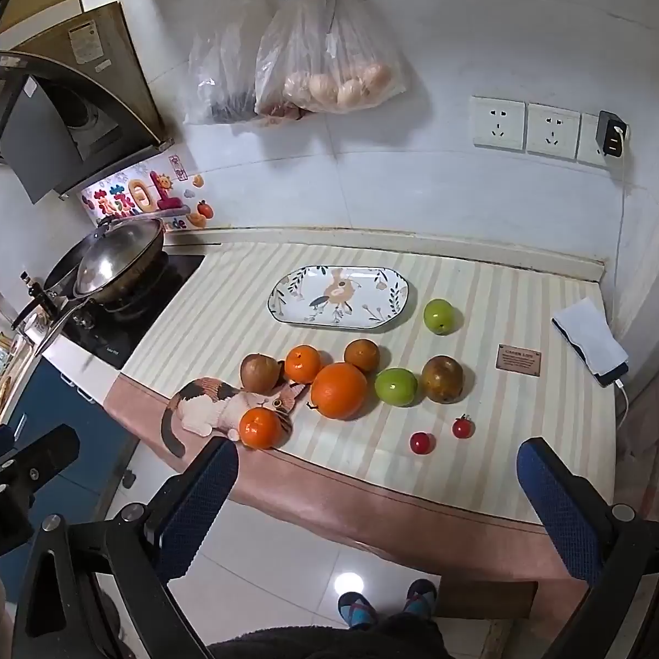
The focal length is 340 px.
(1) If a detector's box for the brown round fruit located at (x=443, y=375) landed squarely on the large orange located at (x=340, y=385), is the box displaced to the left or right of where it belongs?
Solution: Left
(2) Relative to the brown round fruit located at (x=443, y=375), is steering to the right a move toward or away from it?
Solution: Toward
